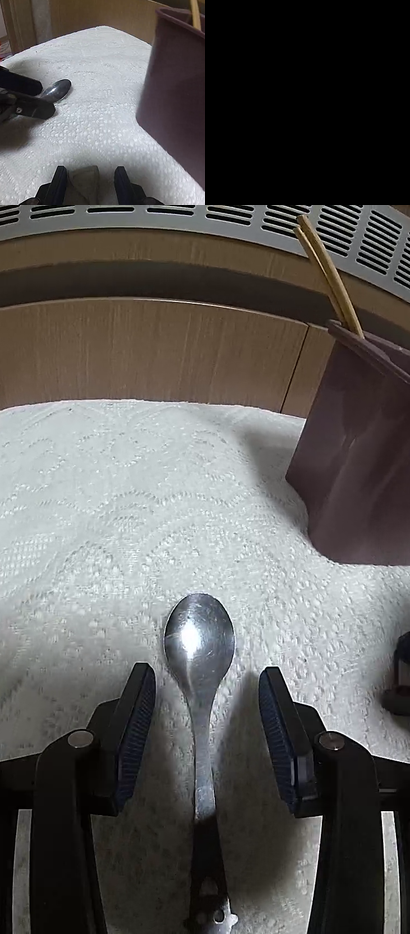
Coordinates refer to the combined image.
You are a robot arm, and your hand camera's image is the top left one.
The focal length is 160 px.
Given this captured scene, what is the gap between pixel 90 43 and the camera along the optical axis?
10.43 inches

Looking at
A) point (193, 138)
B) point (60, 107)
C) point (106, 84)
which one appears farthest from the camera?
point (106, 84)

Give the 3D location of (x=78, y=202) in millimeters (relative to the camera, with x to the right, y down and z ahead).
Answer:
(-17, 73, 102)

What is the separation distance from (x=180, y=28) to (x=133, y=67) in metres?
0.142

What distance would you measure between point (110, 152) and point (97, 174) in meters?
0.023

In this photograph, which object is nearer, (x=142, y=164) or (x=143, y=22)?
(x=142, y=164)

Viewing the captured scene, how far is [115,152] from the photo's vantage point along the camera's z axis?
0.438 feet

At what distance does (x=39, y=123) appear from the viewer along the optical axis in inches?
5.83

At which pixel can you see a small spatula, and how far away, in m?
(85,180), 0.114 m

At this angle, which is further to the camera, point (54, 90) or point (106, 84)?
point (106, 84)

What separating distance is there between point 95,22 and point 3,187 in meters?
0.377

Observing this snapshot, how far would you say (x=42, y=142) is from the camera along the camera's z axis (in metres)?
0.134

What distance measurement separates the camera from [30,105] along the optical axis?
12.8 cm

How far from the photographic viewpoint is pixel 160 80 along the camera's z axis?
112mm

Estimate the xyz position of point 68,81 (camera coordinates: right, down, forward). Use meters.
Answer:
(-0.036, -0.024, 0.176)

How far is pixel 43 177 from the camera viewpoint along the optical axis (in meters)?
0.113

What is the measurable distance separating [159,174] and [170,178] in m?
0.010

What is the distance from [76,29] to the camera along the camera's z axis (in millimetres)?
429
